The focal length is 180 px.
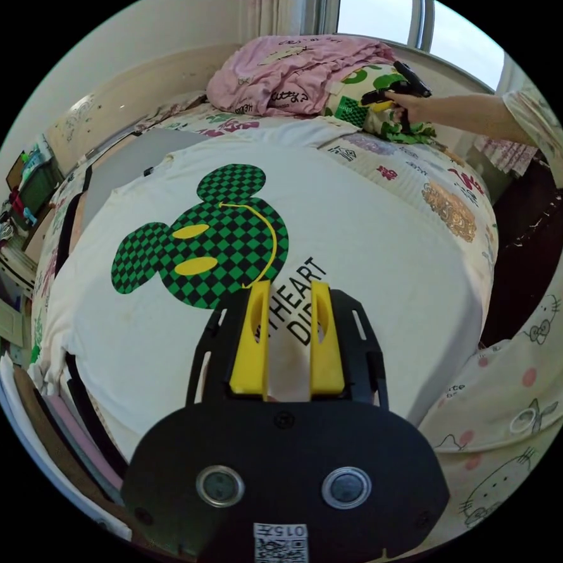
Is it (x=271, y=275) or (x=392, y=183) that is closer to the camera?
(x=271, y=275)

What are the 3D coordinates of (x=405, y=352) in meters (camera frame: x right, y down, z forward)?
(0.151, 0.087, 0.176)

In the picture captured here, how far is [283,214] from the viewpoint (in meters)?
0.268

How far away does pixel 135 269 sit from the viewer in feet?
0.757

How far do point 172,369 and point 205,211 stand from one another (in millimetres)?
242

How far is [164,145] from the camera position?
0.486m

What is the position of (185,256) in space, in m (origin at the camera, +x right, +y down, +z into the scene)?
(-0.138, -0.035, 0.235)

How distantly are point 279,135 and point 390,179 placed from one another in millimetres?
353

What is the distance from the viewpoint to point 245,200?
284mm

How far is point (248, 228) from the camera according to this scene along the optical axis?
256 millimetres

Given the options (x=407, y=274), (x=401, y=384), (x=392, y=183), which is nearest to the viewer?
(x=401, y=384)

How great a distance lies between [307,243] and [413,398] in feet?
0.808

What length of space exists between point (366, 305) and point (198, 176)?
40.6 centimetres

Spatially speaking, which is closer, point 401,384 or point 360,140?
point 401,384

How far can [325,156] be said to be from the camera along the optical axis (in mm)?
372

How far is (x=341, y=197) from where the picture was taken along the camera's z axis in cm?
29.3

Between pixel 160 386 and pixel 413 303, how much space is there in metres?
0.338

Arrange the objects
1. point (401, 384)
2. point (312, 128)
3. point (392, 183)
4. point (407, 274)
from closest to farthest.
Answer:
1. point (401, 384)
2. point (407, 274)
3. point (392, 183)
4. point (312, 128)

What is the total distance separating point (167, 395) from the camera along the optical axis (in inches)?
6.15

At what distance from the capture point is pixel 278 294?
0.210 m

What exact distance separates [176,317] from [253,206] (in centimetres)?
20.3

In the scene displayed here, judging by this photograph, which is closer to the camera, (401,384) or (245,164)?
(401,384)

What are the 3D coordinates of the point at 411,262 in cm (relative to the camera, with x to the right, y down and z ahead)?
(20.1, -2.9, 23.2)
